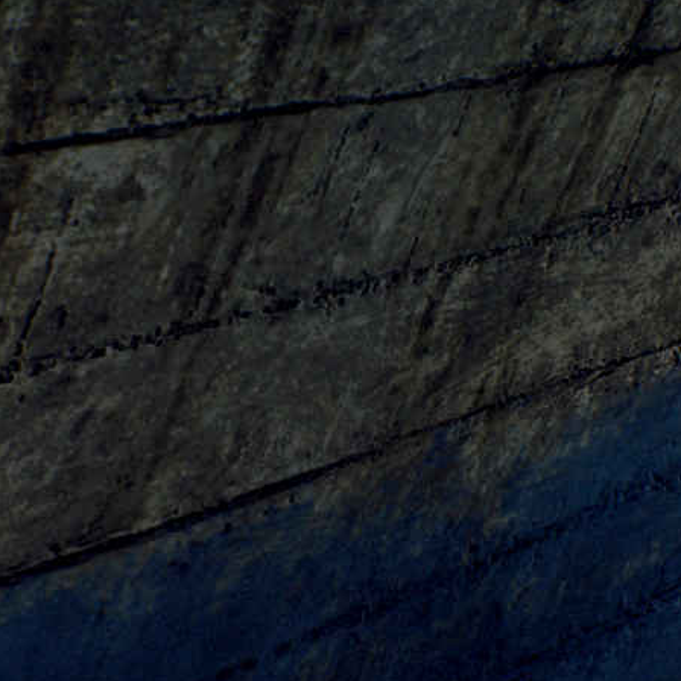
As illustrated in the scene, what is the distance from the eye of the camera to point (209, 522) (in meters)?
0.75

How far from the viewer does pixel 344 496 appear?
0.80 metres

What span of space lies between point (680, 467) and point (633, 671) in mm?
445

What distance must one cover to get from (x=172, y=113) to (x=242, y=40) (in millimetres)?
138

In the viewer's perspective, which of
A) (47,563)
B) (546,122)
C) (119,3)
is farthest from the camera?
(546,122)

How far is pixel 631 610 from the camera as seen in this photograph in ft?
3.17

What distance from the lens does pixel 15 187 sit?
656 millimetres

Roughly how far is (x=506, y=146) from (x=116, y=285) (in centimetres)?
66

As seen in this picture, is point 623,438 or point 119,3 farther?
point 623,438

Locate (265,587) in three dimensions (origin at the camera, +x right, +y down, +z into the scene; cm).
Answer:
(-12, 40, 78)

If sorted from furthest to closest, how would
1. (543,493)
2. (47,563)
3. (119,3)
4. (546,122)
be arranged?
1. (543,493)
2. (546,122)
3. (47,563)
4. (119,3)

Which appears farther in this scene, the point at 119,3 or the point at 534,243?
the point at 534,243

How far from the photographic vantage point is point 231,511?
76 centimetres

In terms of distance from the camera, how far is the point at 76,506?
0.70 metres

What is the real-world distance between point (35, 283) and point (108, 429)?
0.72ft

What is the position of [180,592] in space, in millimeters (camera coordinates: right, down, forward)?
(-245, 388, 746)

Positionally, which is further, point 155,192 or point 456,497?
point 456,497

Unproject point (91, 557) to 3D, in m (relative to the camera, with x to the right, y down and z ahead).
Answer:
(-0.36, 0.32, 0.71)

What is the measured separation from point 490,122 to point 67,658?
1.06 metres

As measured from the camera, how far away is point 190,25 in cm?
67

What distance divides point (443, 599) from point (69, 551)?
62cm

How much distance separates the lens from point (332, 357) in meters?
0.78

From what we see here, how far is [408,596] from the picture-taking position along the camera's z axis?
0.84m
